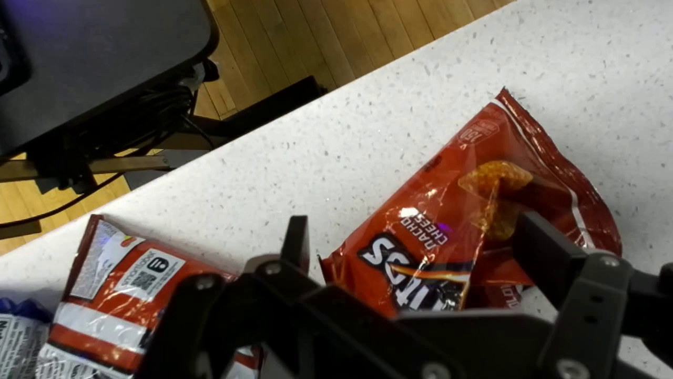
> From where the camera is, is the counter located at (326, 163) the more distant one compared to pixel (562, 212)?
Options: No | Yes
Yes
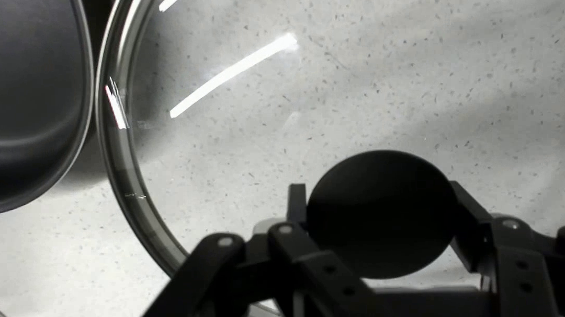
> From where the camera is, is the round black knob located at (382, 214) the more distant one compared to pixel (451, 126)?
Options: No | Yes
No
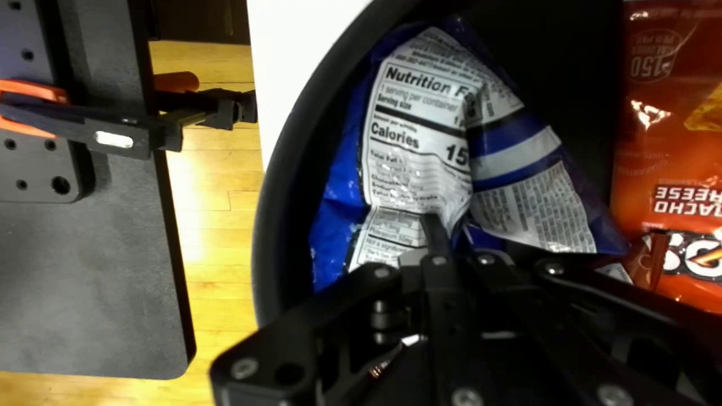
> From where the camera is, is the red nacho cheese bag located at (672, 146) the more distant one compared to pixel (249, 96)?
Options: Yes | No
No
